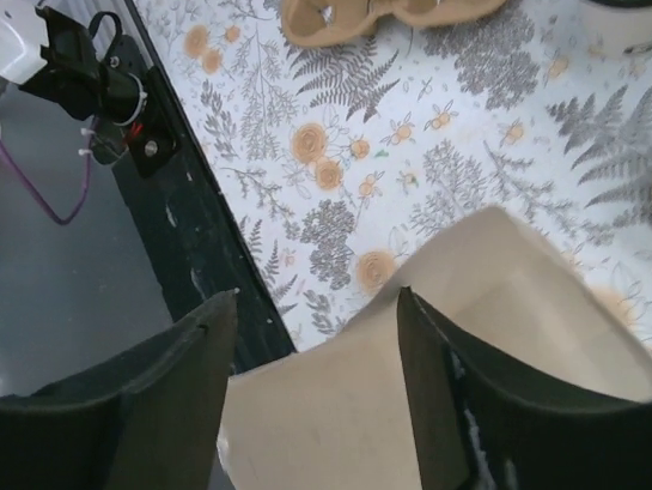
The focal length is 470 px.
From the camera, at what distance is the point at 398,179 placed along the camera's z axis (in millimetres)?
418

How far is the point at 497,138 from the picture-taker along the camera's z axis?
38.0 centimetres

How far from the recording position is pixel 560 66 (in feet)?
1.187

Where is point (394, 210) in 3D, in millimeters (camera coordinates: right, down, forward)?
(60, -31, 418)

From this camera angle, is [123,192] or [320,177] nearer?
[320,177]

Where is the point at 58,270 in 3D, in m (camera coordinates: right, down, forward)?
(-0.374, 0.035, 0.649)

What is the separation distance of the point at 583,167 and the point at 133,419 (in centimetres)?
36.6

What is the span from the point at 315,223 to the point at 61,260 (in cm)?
40.7

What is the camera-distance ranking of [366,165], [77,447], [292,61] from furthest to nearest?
[292,61] → [366,165] → [77,447]

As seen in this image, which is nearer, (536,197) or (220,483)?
(536,197)

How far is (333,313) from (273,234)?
0.338ft

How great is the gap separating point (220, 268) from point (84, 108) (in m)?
0.236

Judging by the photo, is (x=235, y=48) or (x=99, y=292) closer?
(x=235, y=48)

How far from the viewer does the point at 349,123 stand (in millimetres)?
446

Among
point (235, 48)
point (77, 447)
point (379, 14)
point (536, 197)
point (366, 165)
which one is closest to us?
point (77, 447)

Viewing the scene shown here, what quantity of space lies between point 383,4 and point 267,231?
23.5cm

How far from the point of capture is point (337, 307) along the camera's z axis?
43.6 centimetres

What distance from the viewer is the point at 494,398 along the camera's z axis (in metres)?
0.070

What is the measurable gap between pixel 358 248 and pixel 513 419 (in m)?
0.371

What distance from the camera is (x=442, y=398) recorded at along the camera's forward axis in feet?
0.317

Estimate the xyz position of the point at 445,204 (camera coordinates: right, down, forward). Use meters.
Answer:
(0.101, -0.034, 0.396)

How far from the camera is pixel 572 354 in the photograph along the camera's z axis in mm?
310

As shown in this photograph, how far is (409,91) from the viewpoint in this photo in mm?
419
